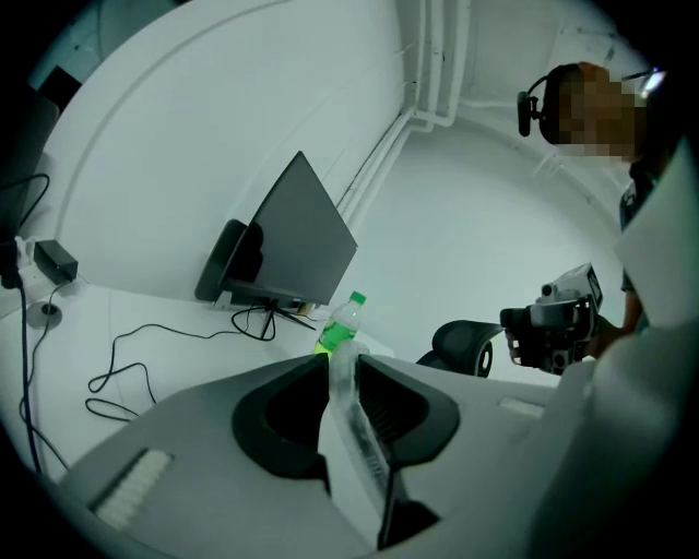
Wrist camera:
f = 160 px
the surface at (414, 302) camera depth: 117.3 cm.
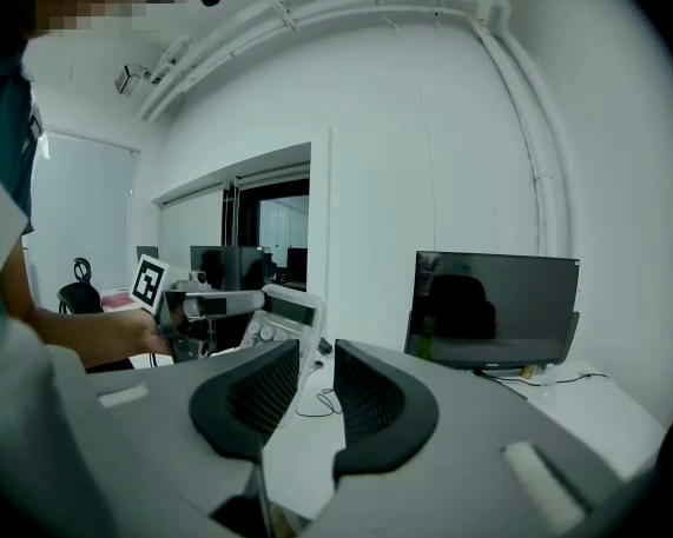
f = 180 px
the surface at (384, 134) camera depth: 69.8 cm.
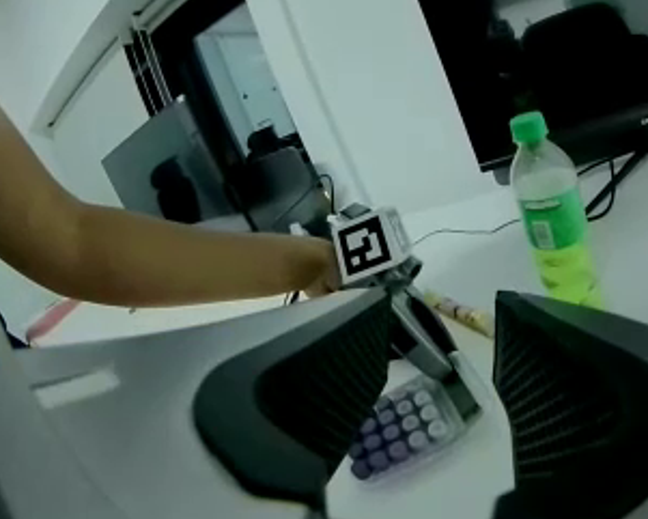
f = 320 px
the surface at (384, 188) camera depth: 84.3 cm.
